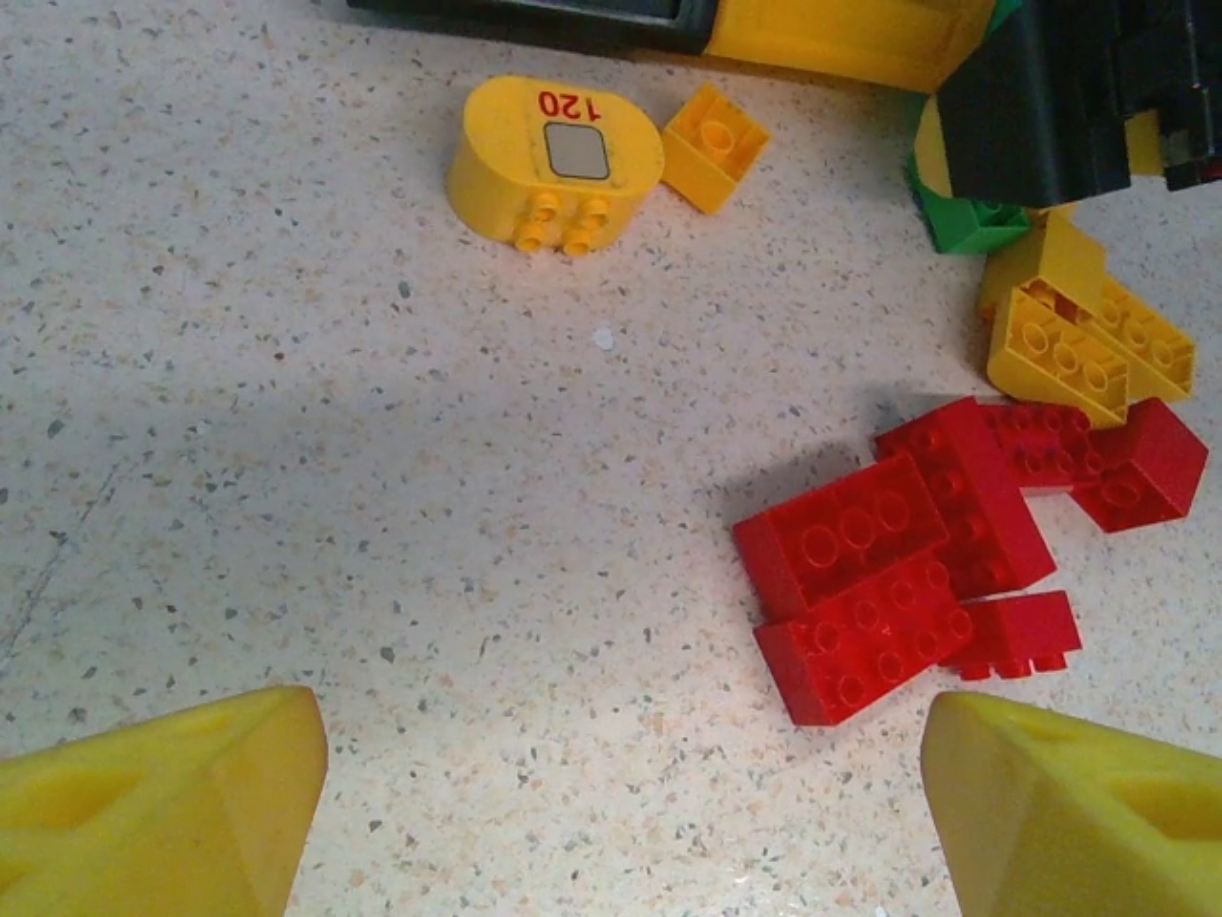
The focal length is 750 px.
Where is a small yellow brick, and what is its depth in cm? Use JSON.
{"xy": [713, 144], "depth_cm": 26.6}
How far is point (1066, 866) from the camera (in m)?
0.065
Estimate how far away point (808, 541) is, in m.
0.226
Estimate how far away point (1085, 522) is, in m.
0.298
